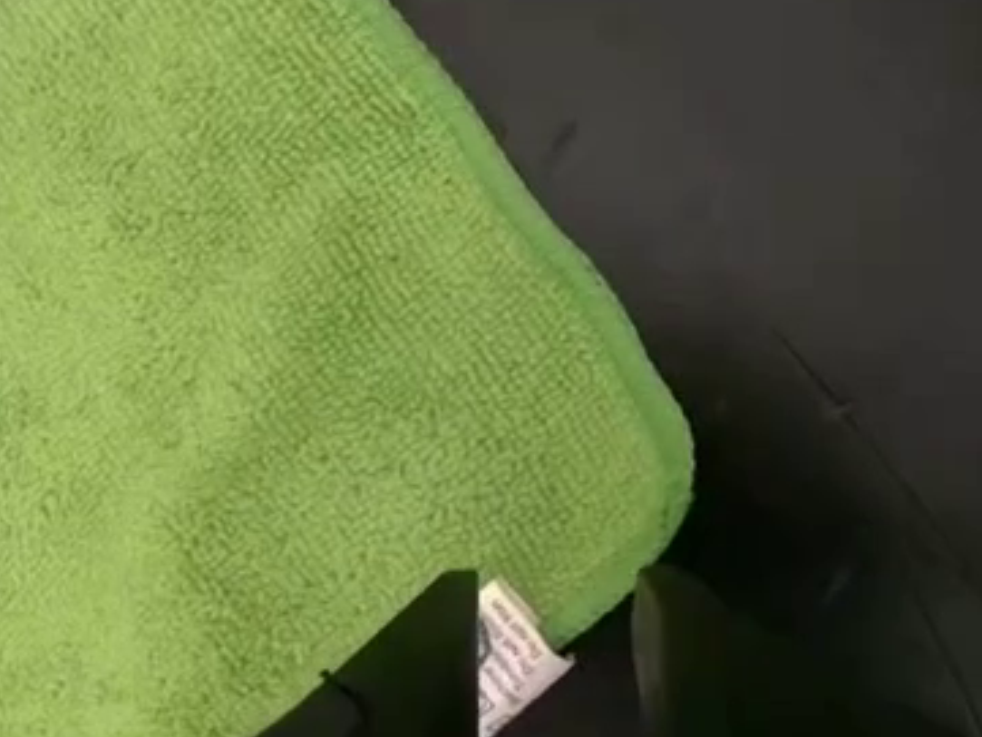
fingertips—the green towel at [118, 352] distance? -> It's 0.10 m.
